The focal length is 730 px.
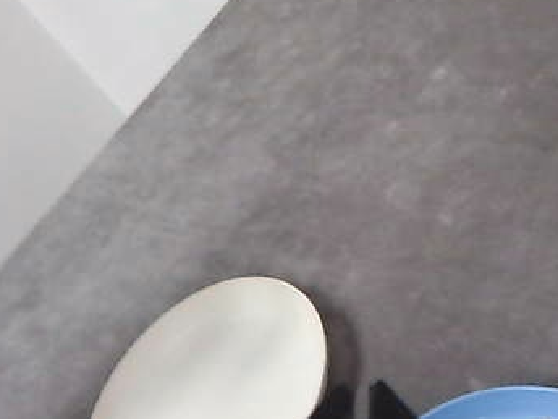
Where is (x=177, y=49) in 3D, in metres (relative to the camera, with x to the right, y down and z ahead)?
(-0.169, -0.269, 1.265)

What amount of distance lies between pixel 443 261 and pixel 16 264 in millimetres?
516

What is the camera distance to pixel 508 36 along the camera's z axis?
64.2cm

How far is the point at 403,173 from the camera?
598 millimetres

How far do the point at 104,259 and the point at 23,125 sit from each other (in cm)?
72.5

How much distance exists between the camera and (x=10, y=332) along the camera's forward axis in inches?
29.66

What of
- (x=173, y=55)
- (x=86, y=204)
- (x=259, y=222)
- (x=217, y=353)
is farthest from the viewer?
(x=173, y=55)

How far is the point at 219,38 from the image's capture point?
95.7 cm

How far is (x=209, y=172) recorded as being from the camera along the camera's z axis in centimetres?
75.5

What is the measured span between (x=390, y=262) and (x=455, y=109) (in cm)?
16.3

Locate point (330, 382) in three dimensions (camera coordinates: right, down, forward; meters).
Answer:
(0.035, 0.119, 0.498)

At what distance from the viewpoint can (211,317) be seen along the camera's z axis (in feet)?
1.940

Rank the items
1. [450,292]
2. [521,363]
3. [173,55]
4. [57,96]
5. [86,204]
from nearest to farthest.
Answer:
[521,363], [450,292], [86,204], [173,55], [57,96]

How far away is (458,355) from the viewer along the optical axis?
1.489ft

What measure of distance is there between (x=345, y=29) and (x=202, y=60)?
21.3 centimetres

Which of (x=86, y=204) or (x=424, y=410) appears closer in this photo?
(x=424, y=410)

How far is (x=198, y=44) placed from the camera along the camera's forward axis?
3.209 feet

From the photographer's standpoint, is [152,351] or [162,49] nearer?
[152,351]

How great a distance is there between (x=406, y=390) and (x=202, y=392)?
0.556 feet

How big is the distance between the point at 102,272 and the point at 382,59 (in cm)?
34.7

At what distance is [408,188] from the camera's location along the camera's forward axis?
0.582 metres

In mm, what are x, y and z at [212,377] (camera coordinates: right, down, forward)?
(-50, 128, 557)

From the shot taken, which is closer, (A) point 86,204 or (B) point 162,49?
(A) point 86,204
